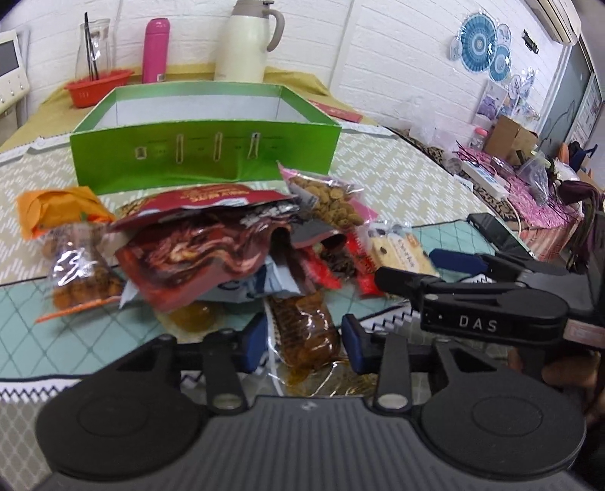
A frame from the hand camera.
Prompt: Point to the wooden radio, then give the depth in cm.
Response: I can't see the wooden radio here.

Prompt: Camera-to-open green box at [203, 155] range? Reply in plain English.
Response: Judging by eye, the open green box at [203, 155] is 24.8cm from the camera.

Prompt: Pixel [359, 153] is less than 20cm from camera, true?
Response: Nope

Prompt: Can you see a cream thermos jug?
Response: Yep

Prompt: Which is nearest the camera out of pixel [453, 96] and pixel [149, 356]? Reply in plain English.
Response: Comparing pixel [453, 96] with pixel [149, 356], the nearer to the camera is pixel [149, 356].

